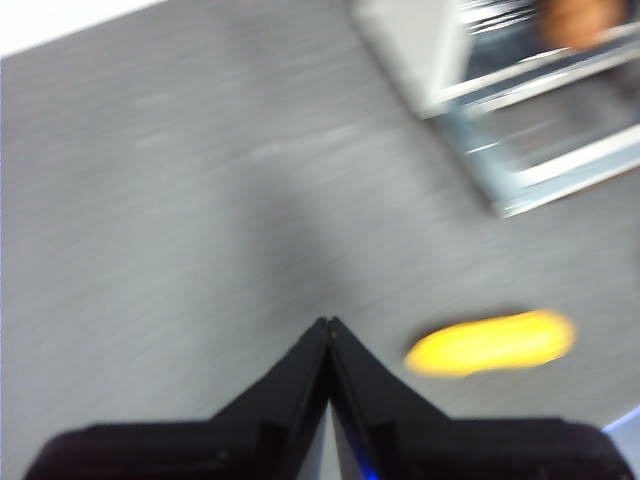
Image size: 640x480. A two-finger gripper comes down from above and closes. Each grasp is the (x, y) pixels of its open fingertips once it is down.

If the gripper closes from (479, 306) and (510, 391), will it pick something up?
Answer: Yes

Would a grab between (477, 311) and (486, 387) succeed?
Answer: Yes

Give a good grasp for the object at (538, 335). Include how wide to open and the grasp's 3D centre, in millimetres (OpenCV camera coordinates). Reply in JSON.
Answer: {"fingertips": [[470, 315], [488, 383]], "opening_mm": 63, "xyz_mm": [141, 100, 423]}

